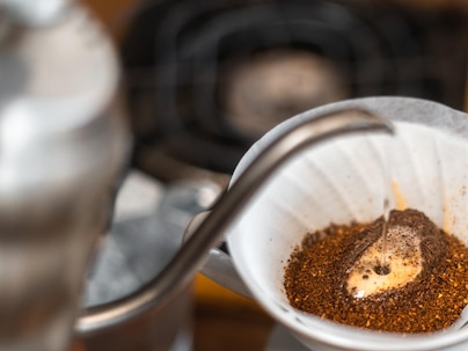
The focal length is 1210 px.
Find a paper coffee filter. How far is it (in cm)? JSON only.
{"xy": [411, 178], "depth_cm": 45.5}
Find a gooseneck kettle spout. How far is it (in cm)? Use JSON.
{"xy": [226, 214], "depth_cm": 38.5}
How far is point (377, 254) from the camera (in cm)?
43.7
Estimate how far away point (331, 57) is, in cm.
77.5
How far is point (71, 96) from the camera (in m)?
0.337
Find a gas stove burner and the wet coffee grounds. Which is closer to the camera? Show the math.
Gas stove burner: pixel (278, 88), depth ~ 75.7 cm
Wet coffee grounds: pixel (386, 305), depth ~ 42.4 cm
Comparison: 42.4 < 75.7
Closer: wet coffee grounds
